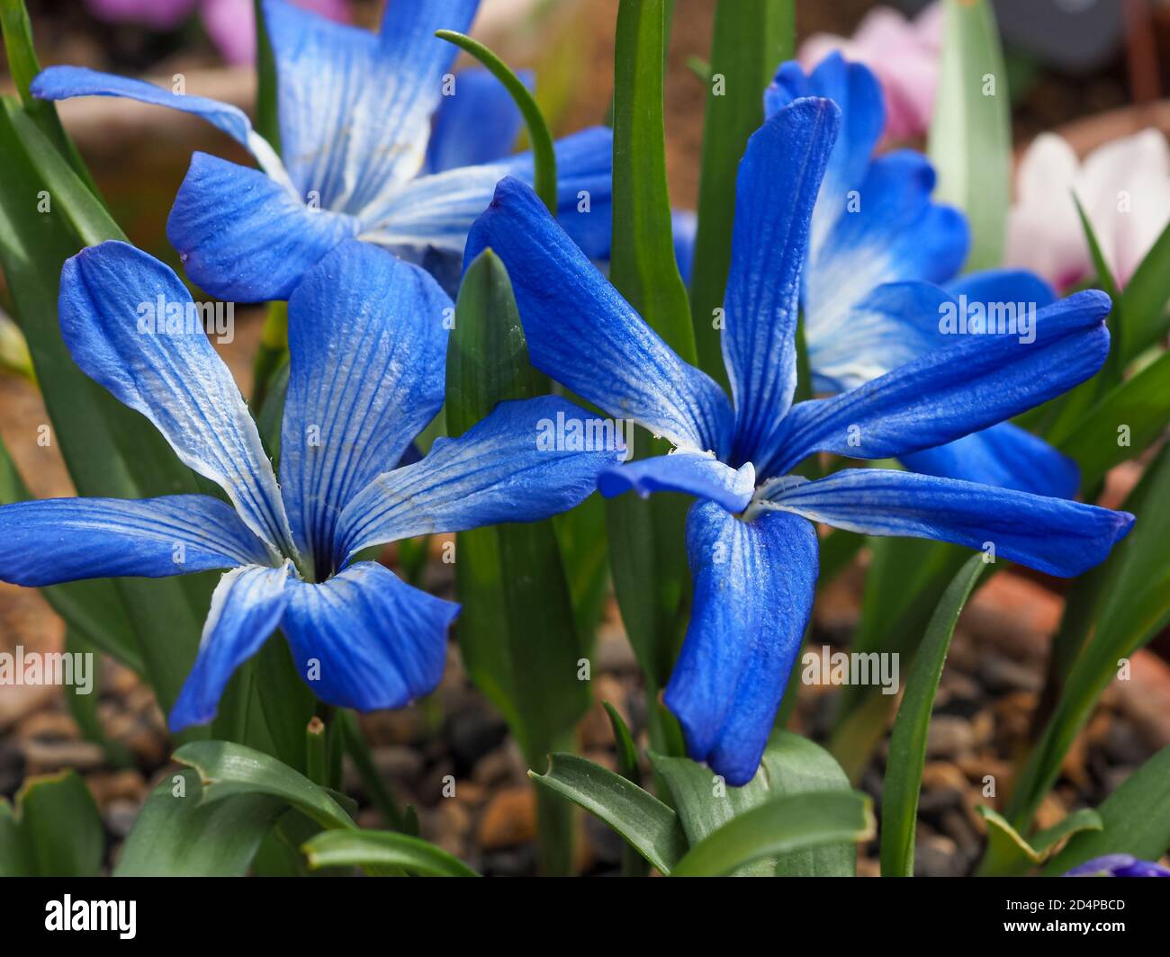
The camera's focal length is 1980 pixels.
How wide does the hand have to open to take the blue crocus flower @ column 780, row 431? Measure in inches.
2.1
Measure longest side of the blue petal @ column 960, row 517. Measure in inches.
1.1
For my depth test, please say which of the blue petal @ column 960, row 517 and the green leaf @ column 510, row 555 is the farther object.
green leaf
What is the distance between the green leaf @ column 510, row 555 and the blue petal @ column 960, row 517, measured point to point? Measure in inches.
1.7
